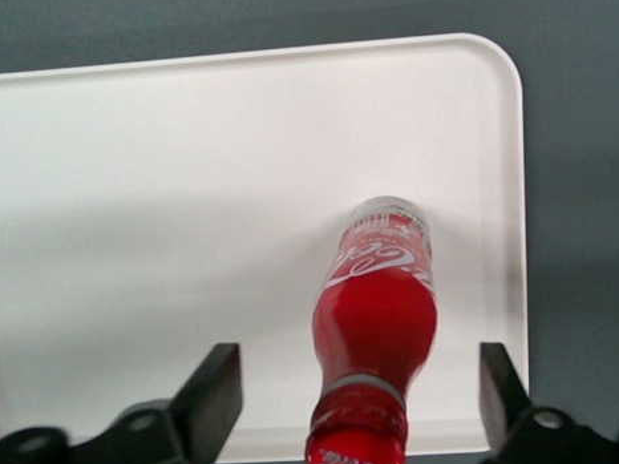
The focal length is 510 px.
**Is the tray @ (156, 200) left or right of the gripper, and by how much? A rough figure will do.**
Something like 0.13 meters left.

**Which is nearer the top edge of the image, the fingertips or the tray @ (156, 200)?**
The tray @ (156, 200) is nearer the top of the image than the fingertips.

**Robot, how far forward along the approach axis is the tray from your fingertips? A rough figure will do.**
Roughly 0.17 meters.

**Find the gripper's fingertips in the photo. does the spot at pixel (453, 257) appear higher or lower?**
The spot at pixel (453, 257) is higher in the photo.

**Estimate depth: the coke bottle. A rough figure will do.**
Approximately 0.18 meters.

